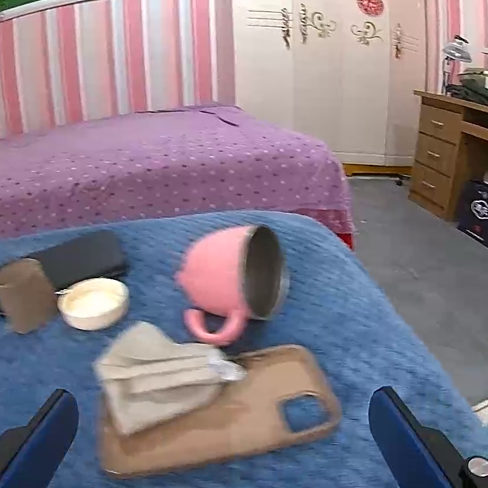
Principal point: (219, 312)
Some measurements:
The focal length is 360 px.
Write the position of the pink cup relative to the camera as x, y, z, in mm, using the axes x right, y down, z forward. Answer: (9, -2, 262)
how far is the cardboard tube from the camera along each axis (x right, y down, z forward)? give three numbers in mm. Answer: (-172, 3, 276)
